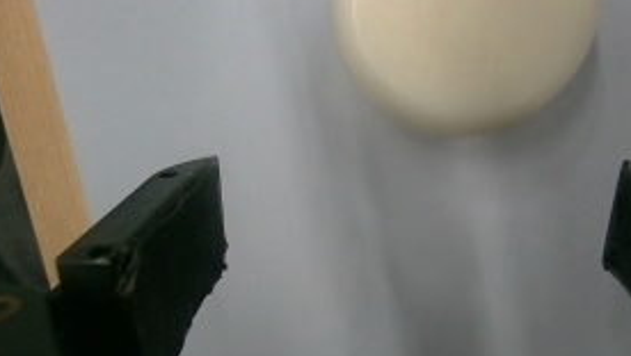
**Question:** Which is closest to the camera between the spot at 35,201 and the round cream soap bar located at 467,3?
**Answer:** round cream soap bar located at 467,3

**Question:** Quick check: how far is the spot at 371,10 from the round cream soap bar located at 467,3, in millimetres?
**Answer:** 22

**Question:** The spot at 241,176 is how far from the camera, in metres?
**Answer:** 0.161

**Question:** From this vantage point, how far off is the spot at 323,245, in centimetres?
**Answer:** 16.1

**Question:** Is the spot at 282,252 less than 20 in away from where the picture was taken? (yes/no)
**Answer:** Yes.

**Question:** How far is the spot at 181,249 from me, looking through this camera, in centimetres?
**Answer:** 8.2

